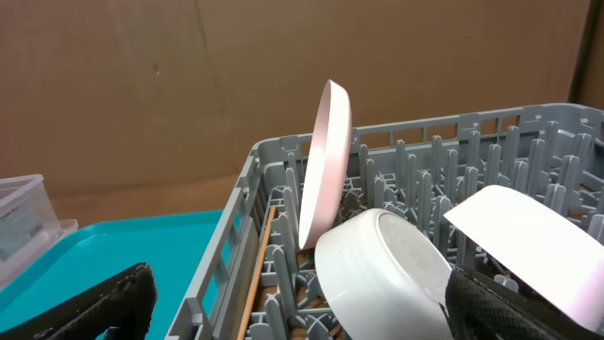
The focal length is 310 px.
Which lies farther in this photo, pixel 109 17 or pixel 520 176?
pixel 109 17

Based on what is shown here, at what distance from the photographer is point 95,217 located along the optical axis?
1.821 feet

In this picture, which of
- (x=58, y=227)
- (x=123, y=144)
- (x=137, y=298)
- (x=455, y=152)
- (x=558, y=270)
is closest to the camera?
(x=137, y=298)

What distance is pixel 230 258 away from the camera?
290 mm

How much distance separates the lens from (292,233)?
351 millimetres

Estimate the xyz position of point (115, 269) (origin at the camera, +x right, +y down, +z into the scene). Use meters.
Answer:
(-0.247, 0.136, 0.408)

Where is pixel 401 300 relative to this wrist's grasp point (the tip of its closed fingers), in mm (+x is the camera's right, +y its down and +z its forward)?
(60, 43, 84)

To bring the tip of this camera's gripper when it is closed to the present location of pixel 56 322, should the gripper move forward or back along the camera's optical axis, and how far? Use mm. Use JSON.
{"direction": "back", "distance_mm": 35}

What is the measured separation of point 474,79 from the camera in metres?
0.557

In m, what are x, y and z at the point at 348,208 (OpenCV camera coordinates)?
(0.070, 0.056, 0.433)

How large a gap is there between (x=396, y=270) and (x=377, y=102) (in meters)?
0.441

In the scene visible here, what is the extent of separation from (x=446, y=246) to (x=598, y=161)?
10.97 inches

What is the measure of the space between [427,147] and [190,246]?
1.236 feet

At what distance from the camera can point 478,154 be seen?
457 mm

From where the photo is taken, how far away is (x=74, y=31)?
53.1cm

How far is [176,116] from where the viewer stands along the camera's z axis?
0.593m

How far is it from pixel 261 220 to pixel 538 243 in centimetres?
31.6

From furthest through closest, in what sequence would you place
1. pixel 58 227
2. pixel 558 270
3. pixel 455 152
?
pixel 58 227
pixel 455 152
pixel 558 270

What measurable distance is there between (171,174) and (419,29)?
552 mm

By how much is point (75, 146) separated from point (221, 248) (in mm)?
541

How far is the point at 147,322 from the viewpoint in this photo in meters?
0.093

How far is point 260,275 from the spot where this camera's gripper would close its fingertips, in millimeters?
263

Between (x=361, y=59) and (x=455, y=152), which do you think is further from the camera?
(x=361, y=59)

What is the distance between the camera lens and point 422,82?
22.11 inches

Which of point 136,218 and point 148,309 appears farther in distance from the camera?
point 136,218

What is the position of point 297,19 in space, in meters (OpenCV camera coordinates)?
(-0.003, -0.255, 0.522)

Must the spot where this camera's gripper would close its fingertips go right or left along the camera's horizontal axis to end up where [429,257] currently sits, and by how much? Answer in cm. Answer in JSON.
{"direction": "right", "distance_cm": 9.7}
